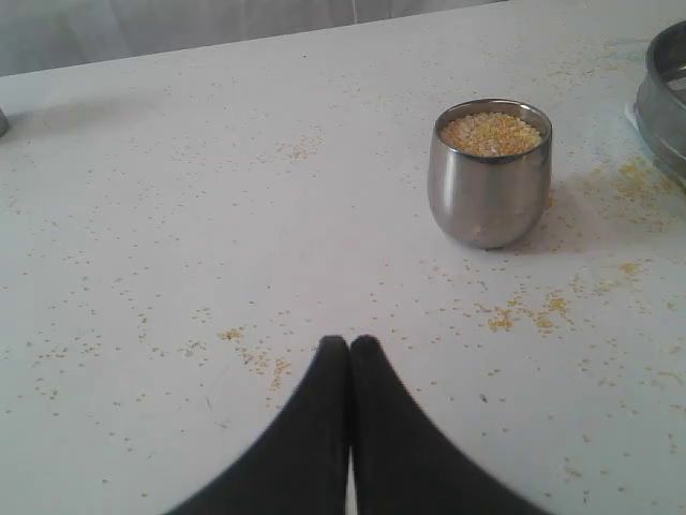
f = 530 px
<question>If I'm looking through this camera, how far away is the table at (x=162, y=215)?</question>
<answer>413 millimeters</answer>
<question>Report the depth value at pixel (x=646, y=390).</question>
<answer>257 millimeters</answer>
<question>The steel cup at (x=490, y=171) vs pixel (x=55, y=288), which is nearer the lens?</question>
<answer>the steel cup at (x=490, y=171)</answer>
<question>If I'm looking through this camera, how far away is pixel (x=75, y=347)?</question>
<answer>320 millimeters</answer>
